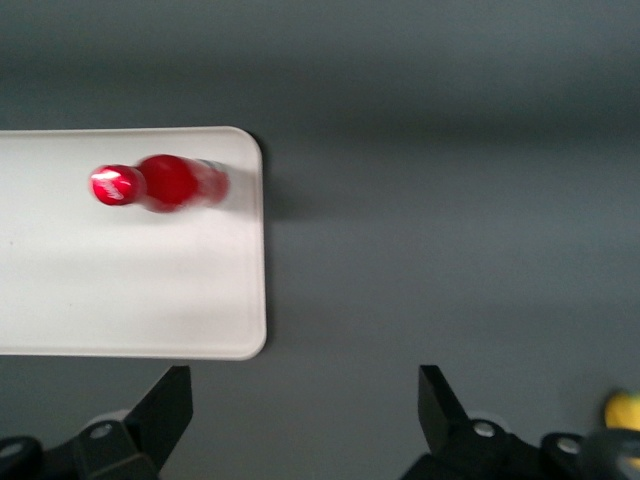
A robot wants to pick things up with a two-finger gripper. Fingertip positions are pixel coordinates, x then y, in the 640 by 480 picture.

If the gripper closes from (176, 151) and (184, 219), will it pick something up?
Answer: No

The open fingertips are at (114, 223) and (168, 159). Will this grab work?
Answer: Yes

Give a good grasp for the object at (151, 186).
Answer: [[145, 151], [150, 219]]

